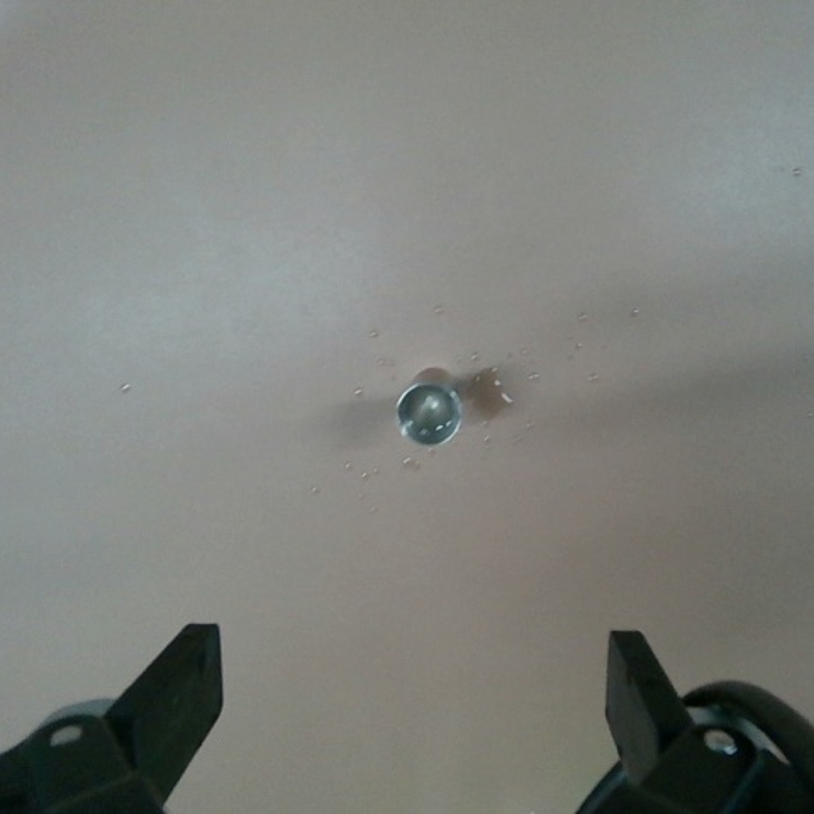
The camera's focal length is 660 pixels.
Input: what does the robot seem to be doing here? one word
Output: Grasping
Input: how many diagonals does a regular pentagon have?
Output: A regular pentagon has five diagonals.
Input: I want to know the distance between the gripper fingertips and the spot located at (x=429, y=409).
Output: roughly 0.343 meters
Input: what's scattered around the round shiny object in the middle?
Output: Small clear specks that look like droplets are on the surface around it.
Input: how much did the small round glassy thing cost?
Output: Can't tell its price from a photo.
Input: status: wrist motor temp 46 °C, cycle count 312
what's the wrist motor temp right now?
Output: 46 °C
